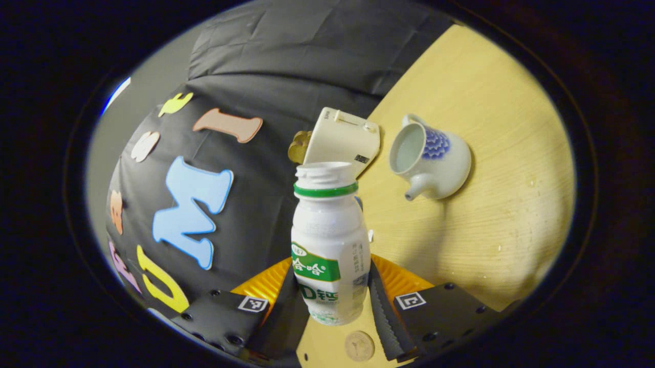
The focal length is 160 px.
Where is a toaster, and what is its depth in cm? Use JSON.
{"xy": [343, 143], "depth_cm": 35.7}
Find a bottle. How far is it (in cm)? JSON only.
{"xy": [330, 240], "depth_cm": 8.7}
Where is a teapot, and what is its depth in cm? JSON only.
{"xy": [430, 158], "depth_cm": 12.2}
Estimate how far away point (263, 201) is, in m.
0.496
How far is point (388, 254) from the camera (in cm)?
21.7
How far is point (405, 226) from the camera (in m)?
0.208
